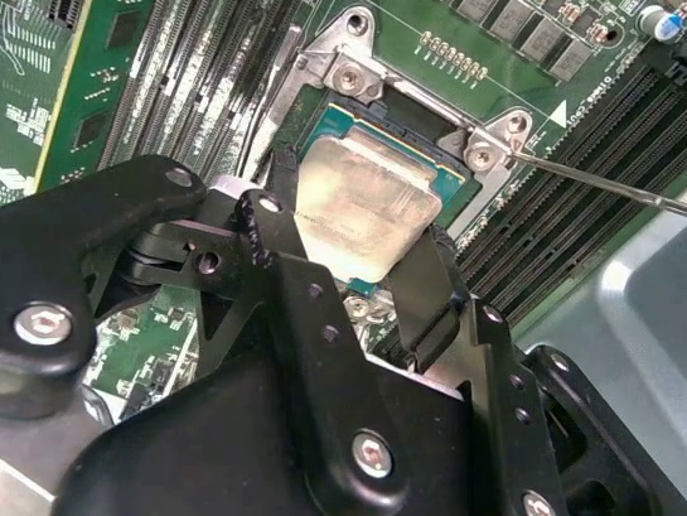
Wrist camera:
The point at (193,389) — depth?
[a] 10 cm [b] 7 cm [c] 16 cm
[b] 7 cm
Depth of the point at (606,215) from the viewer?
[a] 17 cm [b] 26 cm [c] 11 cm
[a] 17 cm
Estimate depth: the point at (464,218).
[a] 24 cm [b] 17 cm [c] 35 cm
[b] 17 cm
